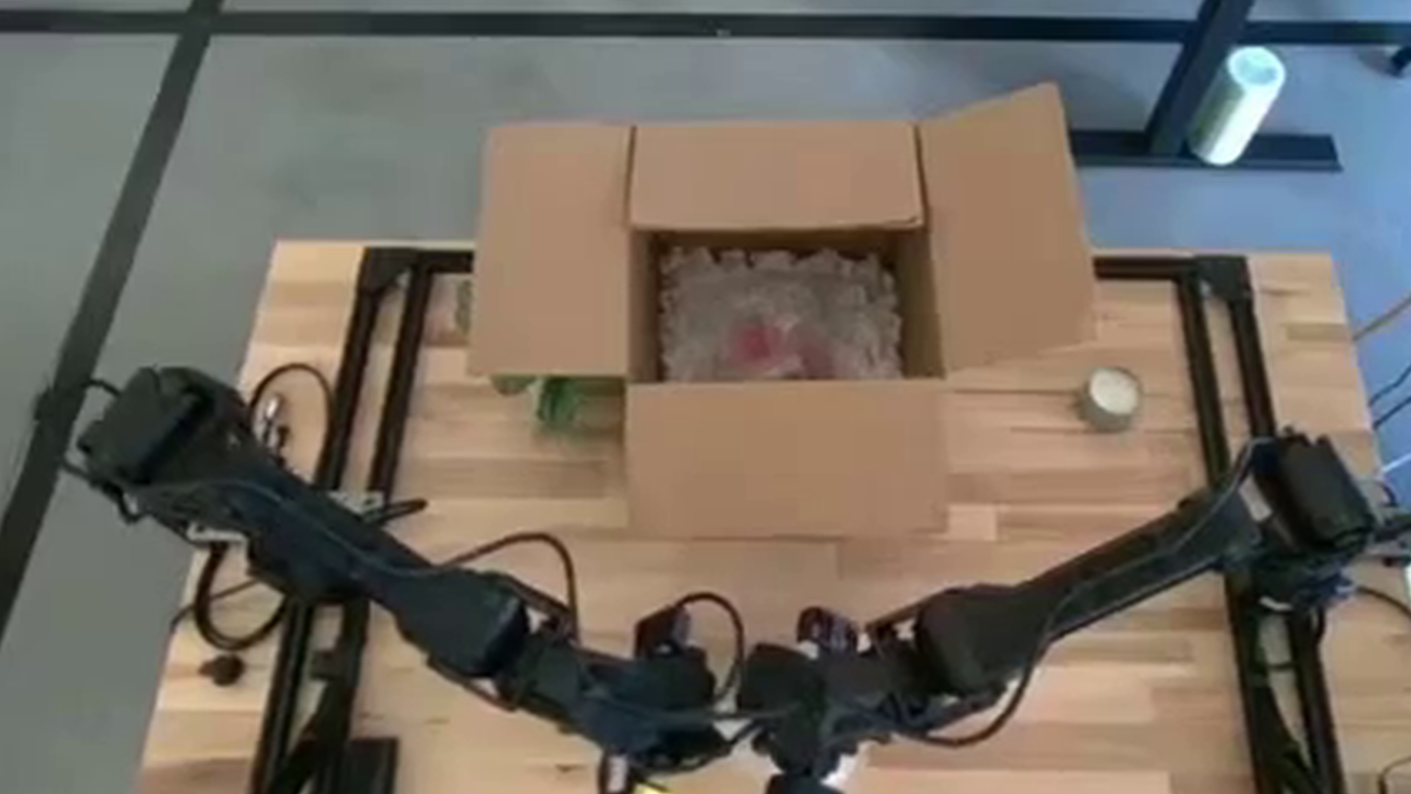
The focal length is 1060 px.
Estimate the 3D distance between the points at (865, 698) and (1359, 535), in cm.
33.5
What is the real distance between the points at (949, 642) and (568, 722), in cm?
25.8
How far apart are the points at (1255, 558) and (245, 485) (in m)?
0.637
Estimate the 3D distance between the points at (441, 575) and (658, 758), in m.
0.224
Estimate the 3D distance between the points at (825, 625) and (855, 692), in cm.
17.5
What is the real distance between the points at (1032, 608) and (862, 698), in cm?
12.7
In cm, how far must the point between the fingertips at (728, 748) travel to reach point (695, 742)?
5.0
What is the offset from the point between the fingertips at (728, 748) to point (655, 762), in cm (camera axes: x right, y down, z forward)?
-5.2, -1.0, -7.0
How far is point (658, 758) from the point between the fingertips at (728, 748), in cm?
9.1
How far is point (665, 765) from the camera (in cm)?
82.6
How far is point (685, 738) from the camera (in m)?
0.825
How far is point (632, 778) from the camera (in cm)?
79.6
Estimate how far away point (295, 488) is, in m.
0.679
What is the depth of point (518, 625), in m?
0.747
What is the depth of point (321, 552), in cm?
68.5
